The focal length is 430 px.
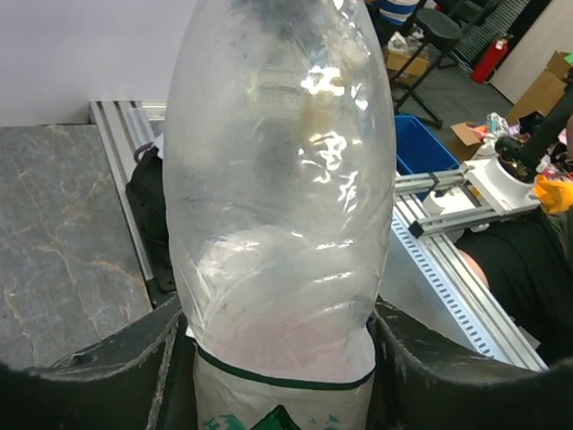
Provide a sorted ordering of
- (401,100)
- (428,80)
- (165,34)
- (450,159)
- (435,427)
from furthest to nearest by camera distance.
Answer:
(428,80), (401,100), (450,159), (165,34), (435,427)

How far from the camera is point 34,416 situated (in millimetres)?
57

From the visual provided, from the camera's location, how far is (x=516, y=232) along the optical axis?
0.941 m

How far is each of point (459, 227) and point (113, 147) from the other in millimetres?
697

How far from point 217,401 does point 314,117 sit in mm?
61

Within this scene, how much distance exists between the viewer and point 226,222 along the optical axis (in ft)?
0.288

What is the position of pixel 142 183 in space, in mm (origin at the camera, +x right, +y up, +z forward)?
(-175, 38, 515)

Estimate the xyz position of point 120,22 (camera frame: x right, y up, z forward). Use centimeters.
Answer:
(-26.6, 30.9, 67.8)

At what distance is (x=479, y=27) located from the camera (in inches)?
152.99

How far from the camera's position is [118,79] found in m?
0.752

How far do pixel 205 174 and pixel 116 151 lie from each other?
67.5cm

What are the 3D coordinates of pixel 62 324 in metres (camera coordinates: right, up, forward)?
(-0.265, -0.129, 0.494)

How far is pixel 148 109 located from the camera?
0.796 metres

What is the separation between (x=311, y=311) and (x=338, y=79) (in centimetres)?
4.7

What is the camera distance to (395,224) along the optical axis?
32.70 inches

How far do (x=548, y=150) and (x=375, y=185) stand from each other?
100.9 cm

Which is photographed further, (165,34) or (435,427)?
(165,34)

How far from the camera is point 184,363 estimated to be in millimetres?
91

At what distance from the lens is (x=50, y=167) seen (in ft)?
2.086

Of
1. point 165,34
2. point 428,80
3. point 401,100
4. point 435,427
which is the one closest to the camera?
point 435,427

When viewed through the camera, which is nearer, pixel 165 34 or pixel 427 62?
pixel 165 34

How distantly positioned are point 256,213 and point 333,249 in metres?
0.018

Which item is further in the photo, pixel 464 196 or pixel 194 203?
pixel 464 196
